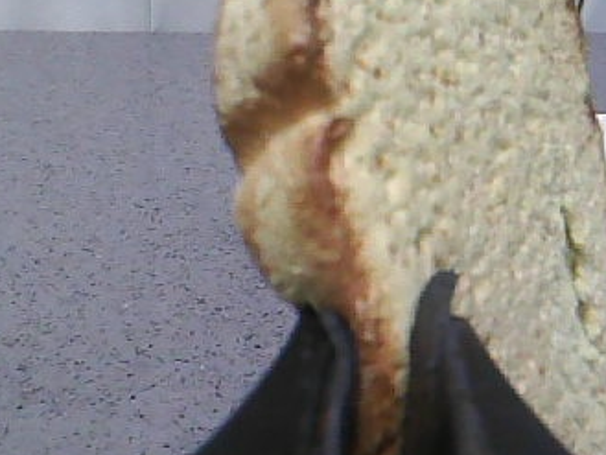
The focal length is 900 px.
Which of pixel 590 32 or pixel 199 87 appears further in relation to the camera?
pixel 590 32

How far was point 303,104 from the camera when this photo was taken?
0.378ft

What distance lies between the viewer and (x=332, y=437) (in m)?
0.090

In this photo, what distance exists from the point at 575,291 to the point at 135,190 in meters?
0.390

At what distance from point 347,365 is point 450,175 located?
1.50 inches

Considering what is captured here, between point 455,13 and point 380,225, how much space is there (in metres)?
0.042

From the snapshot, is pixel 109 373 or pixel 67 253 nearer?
pixel 109 373

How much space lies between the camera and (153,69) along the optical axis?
691 mm

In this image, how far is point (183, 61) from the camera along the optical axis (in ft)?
2.334

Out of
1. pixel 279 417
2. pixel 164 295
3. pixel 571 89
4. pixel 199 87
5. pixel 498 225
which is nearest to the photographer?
pixel 279 417

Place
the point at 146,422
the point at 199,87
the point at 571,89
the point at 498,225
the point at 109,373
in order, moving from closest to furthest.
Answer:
the point at 498,225, the point at 571,89, the point at 146,422, the point at 109,373, the point at 199,87

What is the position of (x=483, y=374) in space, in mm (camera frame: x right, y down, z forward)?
(20, 16, 100)

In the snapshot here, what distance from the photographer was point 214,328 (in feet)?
1.349

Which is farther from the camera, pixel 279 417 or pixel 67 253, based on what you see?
pixel 67 253

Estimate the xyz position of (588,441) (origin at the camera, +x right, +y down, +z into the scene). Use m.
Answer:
(0.050, 0.038, 0.158)

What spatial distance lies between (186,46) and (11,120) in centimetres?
18.9

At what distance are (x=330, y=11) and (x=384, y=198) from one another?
0.082 ft

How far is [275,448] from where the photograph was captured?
0.085m

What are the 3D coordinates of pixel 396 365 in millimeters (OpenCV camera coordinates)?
(12, 17, 113)

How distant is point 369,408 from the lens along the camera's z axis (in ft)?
0.369

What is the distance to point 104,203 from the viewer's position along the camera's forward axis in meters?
0.508

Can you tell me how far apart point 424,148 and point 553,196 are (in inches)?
1.61

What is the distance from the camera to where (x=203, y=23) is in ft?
2.535
